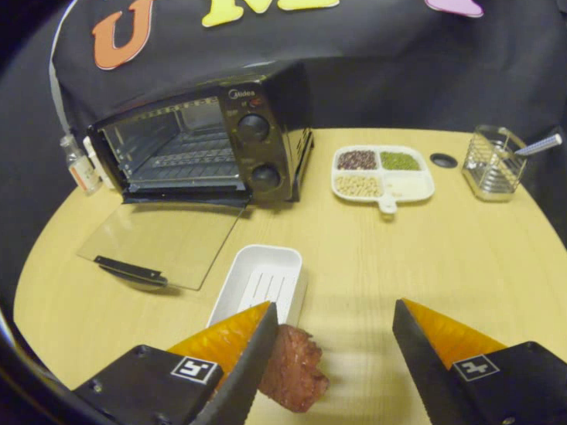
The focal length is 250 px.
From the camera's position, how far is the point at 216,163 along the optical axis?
41.0 cm

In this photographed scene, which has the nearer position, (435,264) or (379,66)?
(435,264)

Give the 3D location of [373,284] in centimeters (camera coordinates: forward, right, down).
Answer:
(23.9, 9.1, 8.8)

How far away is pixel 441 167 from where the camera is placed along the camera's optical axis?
0.37m

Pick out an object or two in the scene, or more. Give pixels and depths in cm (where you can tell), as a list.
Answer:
- empty white tray (264, 282): 25.8 cm
- black toaster oven (199, 147): 48.0 cm
- wire holder (493, 163)
- small bottle (76, 166)

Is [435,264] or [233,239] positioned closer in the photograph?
[435,264]

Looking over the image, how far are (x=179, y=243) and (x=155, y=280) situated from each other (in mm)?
102

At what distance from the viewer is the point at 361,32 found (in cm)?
41.8

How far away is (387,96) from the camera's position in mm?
525

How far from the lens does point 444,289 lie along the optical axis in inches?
8.28

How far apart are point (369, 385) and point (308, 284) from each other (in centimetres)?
13.8

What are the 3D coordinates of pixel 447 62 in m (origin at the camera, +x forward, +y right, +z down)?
(0.407, 0.381, -0.444)

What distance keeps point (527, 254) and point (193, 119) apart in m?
0.70

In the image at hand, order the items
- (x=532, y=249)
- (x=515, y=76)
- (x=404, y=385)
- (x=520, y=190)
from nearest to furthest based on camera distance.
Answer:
1. (x=404, y=385)
2. (x=532, y=249)
3. (x=520, y=190)
4. (x=515, y=76)

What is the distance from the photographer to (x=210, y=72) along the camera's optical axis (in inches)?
21.70

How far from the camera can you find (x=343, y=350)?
18.7 centimetres

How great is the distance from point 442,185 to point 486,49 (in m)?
0.51

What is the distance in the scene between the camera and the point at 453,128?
1.747 ft
